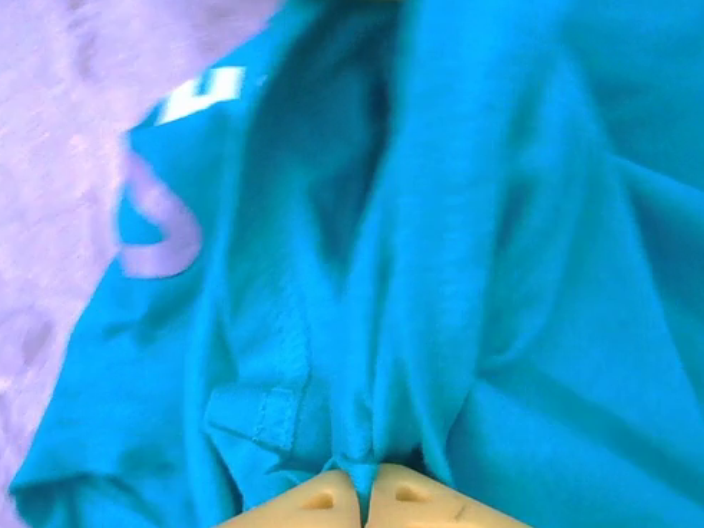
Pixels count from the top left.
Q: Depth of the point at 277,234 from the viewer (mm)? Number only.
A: 180
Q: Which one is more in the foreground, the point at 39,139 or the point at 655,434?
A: point at 655,434
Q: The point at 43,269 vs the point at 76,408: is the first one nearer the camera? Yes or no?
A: No
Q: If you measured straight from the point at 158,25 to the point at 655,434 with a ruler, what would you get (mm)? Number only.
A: 274
